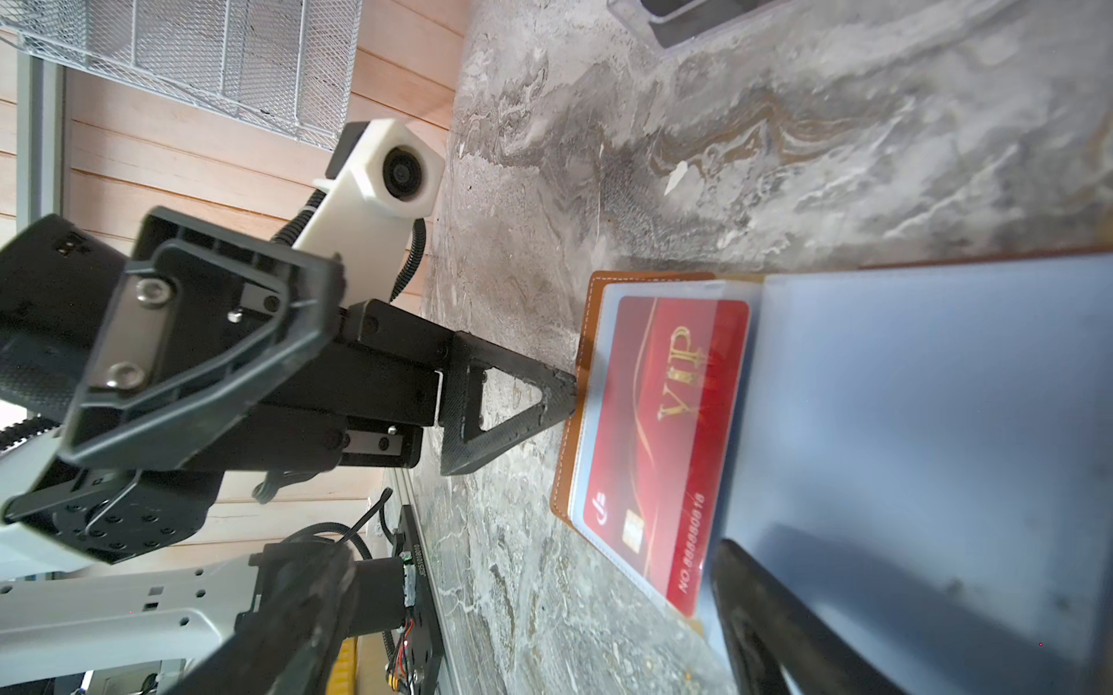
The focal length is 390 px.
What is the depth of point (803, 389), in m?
0.092
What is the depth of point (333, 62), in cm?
45.3
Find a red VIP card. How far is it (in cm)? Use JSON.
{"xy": [670, 351], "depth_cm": 12.4}
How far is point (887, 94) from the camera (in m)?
0.094
